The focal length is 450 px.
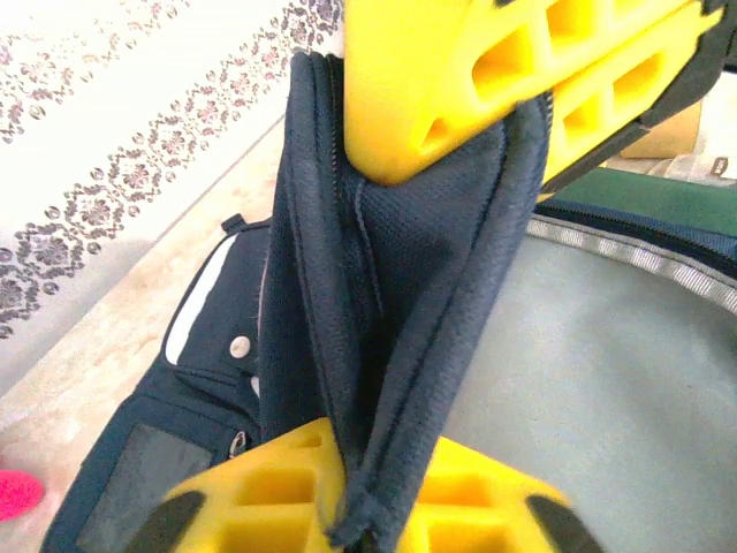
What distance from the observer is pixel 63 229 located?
47.1cm

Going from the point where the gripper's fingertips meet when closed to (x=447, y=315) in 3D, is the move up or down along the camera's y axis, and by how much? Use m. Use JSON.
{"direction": "up", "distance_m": 0.029}

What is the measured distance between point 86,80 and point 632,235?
1.641 feet

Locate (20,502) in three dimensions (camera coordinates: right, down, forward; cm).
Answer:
(-26.4, 17.2, 34.8)

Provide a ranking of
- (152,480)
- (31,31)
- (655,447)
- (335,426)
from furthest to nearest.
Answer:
1. (31,31)
2. (152,480)
3. (655,447)
4. (335,426)

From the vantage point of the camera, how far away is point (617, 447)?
15.3 cm

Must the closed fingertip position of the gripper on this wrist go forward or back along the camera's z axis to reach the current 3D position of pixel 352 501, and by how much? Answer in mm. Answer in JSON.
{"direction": "back", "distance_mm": 36}

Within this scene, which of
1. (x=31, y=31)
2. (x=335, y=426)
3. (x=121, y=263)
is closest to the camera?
(x=335, y=426)

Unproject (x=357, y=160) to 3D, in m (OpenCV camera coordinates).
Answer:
(-0.001, -0.023, 0.086)

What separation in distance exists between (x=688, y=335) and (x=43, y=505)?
455 mm

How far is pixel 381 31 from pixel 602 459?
0.152 metres

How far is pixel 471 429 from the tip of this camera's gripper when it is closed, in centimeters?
9.0

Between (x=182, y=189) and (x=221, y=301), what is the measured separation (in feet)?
1.004

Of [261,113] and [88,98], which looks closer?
[88,98]

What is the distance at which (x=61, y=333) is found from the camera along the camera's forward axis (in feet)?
1.641

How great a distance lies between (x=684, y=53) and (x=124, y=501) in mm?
313

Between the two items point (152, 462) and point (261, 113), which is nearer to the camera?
point (152, 462)

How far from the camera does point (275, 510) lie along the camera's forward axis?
60 mm

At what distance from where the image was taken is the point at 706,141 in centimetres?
36.4

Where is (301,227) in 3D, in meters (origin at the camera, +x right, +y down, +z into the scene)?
(-0.010, -0.009, 0.078)

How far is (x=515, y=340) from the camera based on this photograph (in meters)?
0.183

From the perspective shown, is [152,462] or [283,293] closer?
[283,293]

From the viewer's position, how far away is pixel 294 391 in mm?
102

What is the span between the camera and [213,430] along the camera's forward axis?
25.5 centimetres

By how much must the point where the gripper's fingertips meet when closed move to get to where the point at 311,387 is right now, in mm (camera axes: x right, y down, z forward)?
(-12, -10, 8)

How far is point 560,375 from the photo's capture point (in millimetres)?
171

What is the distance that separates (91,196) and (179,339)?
0.880 ft
